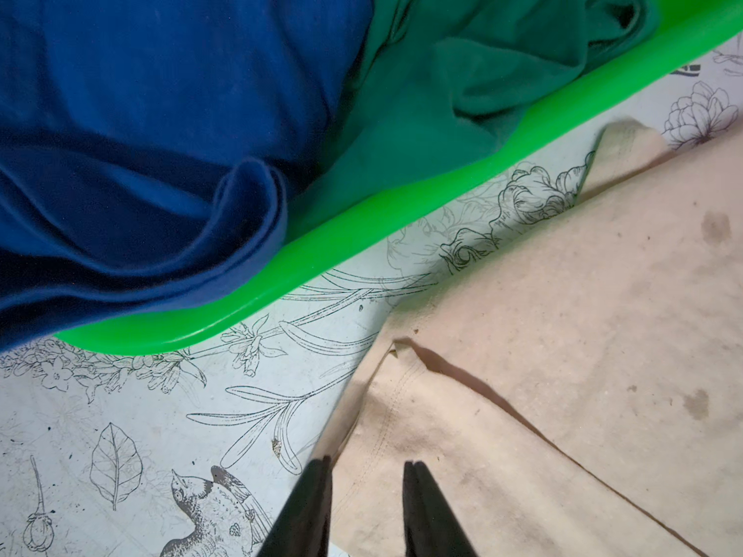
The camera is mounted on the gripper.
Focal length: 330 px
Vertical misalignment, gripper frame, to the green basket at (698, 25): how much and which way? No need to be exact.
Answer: 12cm up
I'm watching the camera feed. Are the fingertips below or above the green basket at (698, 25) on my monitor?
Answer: below
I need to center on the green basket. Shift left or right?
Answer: right
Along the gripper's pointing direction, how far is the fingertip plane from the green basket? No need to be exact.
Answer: around 12cm
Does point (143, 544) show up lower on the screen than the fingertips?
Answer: yes
